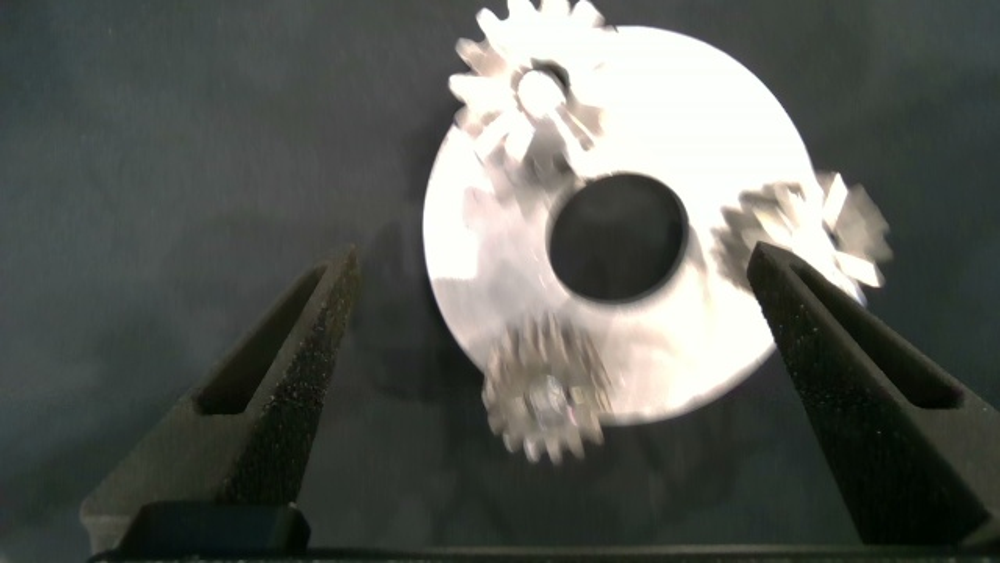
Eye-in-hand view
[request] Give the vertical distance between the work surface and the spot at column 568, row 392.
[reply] around 2.3 cm
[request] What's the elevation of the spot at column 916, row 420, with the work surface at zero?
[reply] around 11.4 cm
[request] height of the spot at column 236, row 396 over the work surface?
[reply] around 10.9 cm
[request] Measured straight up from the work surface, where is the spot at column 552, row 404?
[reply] around 2.9 cm
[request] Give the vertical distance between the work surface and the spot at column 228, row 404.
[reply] around 11.1 cm
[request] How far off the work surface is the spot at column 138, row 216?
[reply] around 0.0 cm
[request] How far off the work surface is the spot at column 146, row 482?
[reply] around 12.8 cm
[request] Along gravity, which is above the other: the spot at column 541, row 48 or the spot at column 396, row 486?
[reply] the spot at column 541, row 48
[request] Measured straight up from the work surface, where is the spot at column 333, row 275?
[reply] around 7.9 cm
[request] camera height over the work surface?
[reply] around 18.4 cm
